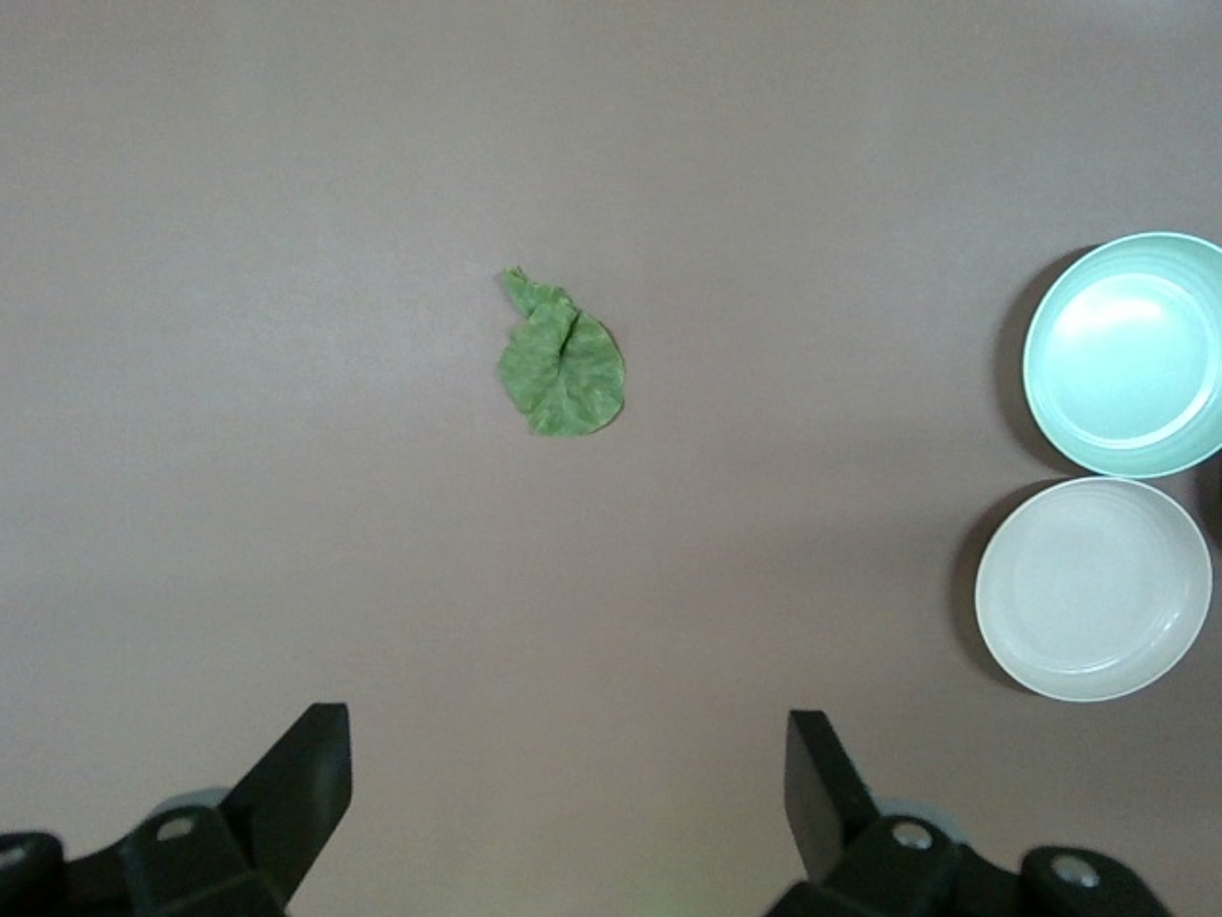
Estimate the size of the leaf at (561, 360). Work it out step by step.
Actual span ≈ 12.0 cm
Edge pixels: (561, 291), (561, 434)
Span in pixels = 434 − 291 = 143 px
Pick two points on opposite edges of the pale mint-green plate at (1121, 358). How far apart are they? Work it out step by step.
Actual span ≈ 19.4 cm
Edge pixels: (1122, 237), (1122, 476)
Span in pixels = 476 − 237 = 239 px
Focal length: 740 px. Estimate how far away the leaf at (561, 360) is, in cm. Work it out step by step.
Depth = focal length × actual span ÷ span in pixels = 740 × 12.0 ÷ 143 = 62.1 cm
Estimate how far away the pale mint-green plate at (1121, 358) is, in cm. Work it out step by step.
Depth = focal length × actual span ÷ span in pixels = 740 × 19.4 ÷ 239 = 60.1 cm
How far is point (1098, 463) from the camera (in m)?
0.610
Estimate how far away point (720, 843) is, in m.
0.687
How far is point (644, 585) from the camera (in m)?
0.656
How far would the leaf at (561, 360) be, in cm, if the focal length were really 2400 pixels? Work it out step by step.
Depth = focal length × actual span ÷ span in pixels = 2400 × 12.0 ÷ 143 = 201.4 cm
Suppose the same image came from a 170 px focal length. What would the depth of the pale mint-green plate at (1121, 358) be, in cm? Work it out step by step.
Depth = focal length × actual span ÷ span in pixels = 170 × 19.4 ÷ 239 = 13.8 cm
